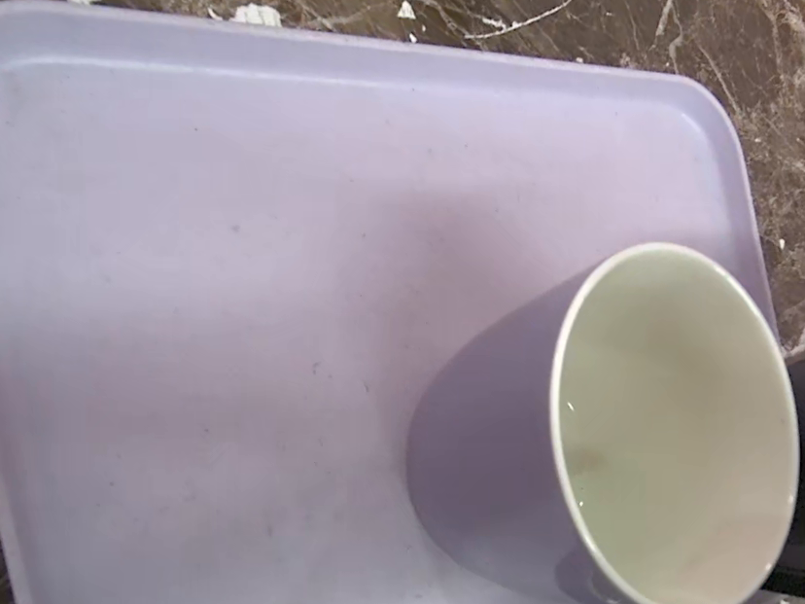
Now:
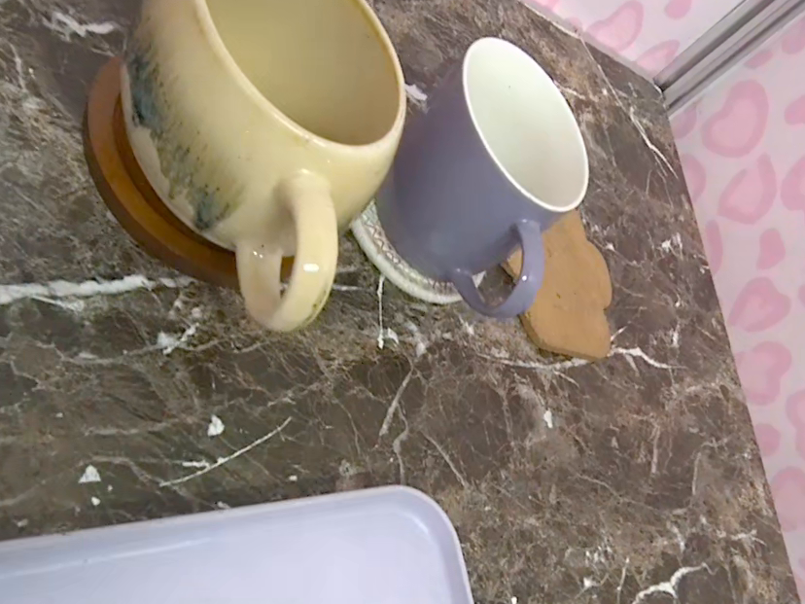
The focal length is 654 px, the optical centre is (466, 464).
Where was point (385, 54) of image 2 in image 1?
out of view
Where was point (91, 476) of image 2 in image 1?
[407, 12]
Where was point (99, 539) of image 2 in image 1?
[429, 63]
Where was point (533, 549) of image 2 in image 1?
[800, 194]
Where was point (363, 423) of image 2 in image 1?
[640, 18]
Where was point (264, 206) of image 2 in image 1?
out of view
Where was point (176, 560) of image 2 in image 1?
[488, 112]
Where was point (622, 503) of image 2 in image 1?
out of view
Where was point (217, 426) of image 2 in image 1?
out of view
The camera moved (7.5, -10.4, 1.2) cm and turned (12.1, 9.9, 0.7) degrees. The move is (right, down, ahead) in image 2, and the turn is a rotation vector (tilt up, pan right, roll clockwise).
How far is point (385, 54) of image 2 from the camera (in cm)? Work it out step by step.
Same point in image 1: out of view, so can't triangulate
Estimated depth ~ 26.6 cm
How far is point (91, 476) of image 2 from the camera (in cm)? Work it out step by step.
Same point in image 1: (407, 12)
Lens distortion: small, but non-square pixels can throw off triangulation
Estimated depth ~ 24.4 cm
